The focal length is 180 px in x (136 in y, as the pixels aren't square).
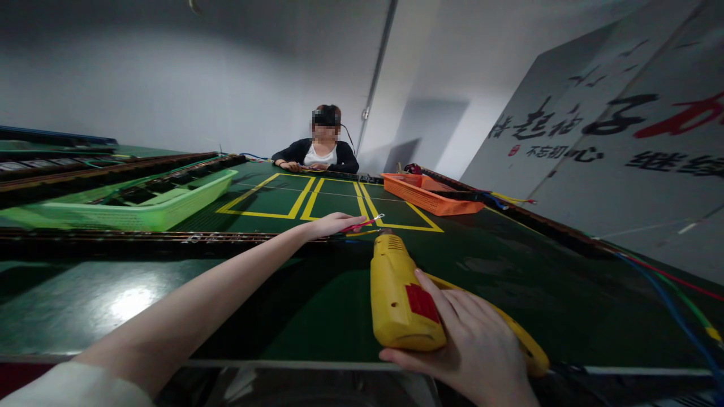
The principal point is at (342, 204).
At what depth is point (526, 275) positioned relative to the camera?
364 mm

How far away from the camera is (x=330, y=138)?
1.229 metres

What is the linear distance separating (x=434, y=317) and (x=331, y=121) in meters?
1.326

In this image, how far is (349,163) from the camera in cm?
127.3

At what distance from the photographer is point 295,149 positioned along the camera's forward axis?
1.223m

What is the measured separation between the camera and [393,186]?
0.799 meters

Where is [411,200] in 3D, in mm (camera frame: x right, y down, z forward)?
(272, -19, 715)

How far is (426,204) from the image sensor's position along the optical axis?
26.12 inches

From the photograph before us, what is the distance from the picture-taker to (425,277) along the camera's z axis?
0.227 metres

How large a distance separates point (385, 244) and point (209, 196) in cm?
44.6

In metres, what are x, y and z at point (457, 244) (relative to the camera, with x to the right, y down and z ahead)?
(0.284, 0.134, 0.448)

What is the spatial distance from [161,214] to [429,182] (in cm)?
99.5

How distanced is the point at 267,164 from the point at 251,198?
0.798m

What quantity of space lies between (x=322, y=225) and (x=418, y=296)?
18.3cm

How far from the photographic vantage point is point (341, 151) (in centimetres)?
128.2

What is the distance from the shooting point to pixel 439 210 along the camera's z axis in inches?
24.38

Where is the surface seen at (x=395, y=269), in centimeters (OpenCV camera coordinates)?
(7.0, 11.6, 24.1)
